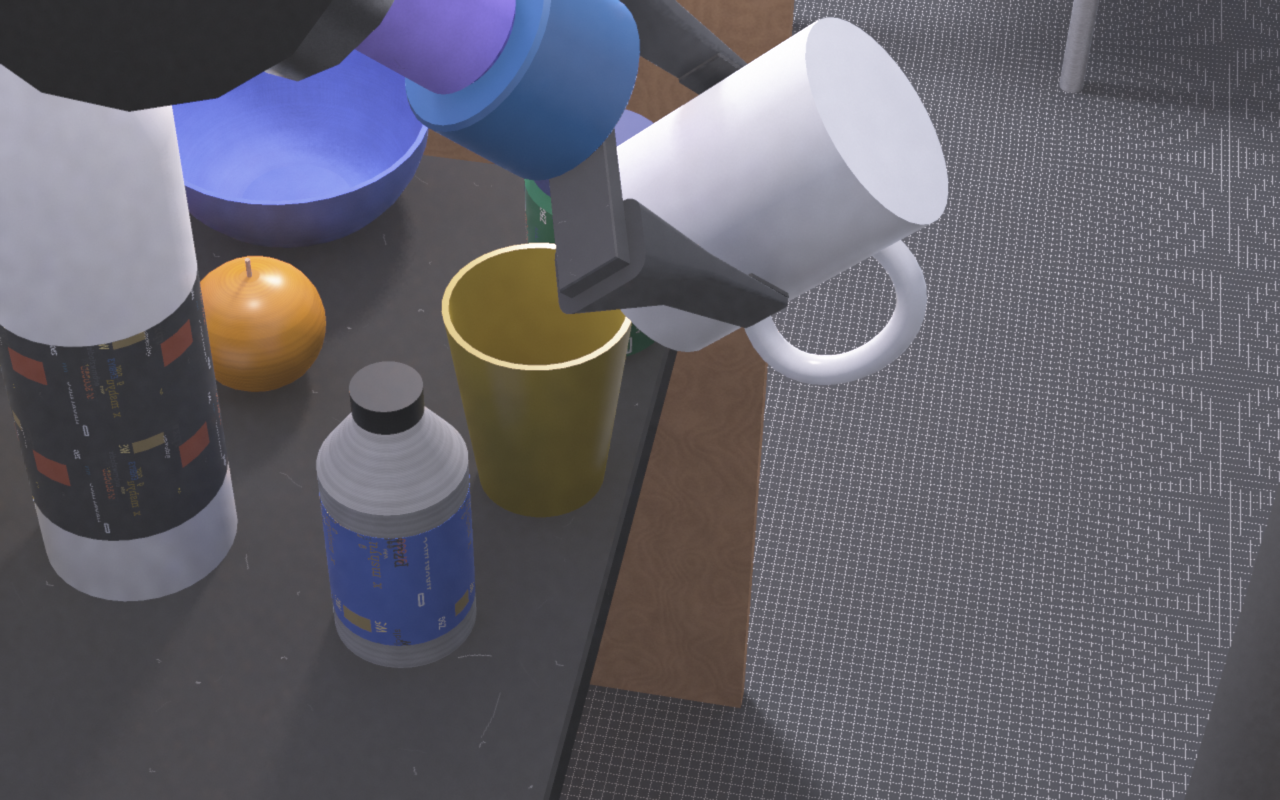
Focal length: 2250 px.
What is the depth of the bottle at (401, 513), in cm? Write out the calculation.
Real span: about 6.2 cm
Edge pixels: (323, 522), (470, 506)
Span in pixels = sqrt((470 - 323)^2 + (522 - 506)^2) = 148 px
Depth = focal length * real span / span in pixels = 2250 * 6.2 / 148 = 94.3 cm
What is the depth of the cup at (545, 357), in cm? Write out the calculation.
Real span: about 12.6 cm
Edge pixels: (520, 245), (579, 507)
Span in pixels = sqrt((579 - 520)^2 + (507 - 245)^2) = 269 px
Depth = focal length * real span / span in pixels = 2250 * 12.6 / 269 = 105.4 cm
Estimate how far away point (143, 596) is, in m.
1.01
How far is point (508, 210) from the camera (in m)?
1.22
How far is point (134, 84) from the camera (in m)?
0.55
